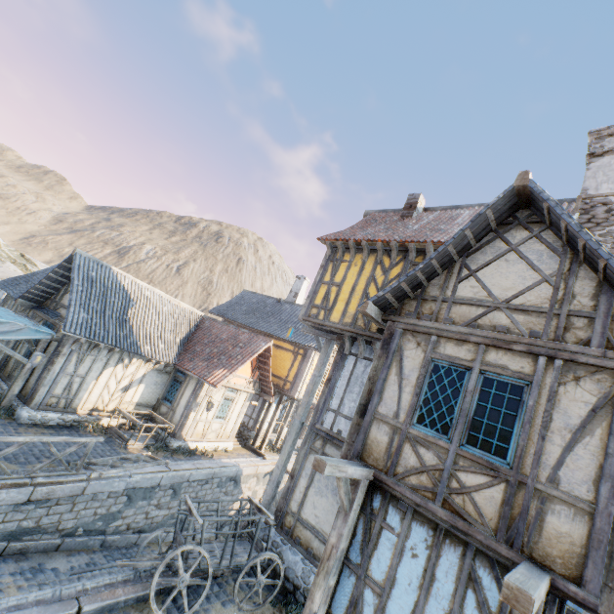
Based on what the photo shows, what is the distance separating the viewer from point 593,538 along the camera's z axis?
12.4ft

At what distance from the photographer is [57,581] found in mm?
7861

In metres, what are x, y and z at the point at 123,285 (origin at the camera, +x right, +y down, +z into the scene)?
(-8.64, -1.00, 14.68)

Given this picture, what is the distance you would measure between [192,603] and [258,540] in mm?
1720

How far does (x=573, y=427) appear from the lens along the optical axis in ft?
14.3

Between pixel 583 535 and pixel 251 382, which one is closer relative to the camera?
pixel 583 535

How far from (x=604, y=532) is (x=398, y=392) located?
312 cm

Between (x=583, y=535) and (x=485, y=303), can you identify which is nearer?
(x=583, y=535)

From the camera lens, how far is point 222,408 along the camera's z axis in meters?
16.3

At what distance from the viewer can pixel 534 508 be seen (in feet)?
13.9

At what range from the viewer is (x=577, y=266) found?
514 cm

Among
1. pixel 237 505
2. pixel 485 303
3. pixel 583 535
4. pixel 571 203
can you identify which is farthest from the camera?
pixel 237 505

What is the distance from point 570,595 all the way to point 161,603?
7011 millimetres

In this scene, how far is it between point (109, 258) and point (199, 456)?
245 ft

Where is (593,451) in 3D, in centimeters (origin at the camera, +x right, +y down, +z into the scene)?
(378, 191, 413)

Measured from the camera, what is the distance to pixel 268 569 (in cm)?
721

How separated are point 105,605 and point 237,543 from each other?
3.07 m

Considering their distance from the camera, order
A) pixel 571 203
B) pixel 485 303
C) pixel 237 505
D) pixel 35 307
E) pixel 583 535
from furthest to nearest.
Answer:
1. pixel 237 505
2. pixel 35 307
3. pixel 571 203
4. pixel 485 303
5. pixel 583 535

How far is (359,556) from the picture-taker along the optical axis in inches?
216

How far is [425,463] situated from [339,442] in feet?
12.7

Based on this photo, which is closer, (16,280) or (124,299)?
(124,299)

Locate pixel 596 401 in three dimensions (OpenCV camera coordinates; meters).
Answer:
(3.98, 1.30, 4.30)

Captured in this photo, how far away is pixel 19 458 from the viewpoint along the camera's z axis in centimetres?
890
